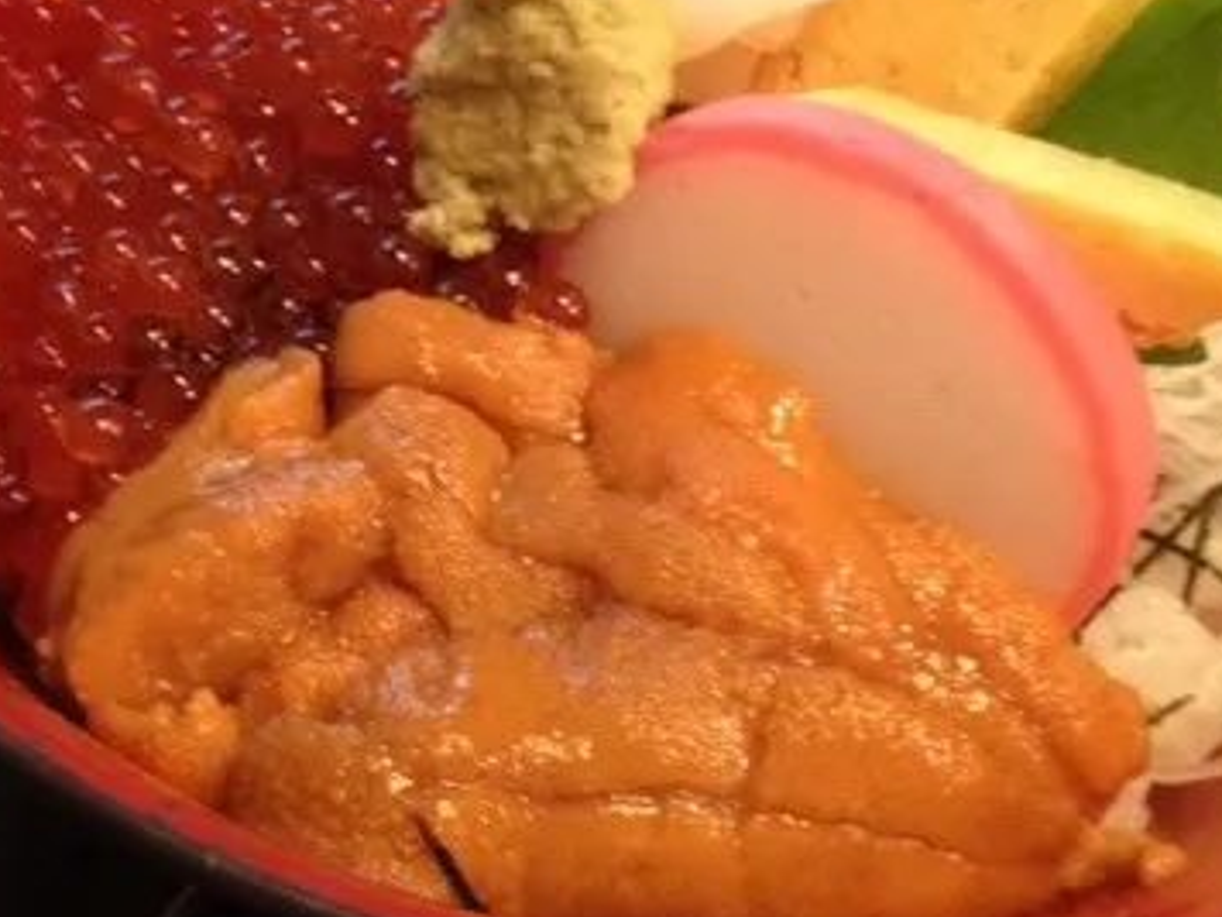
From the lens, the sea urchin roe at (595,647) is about 0.33 m away.
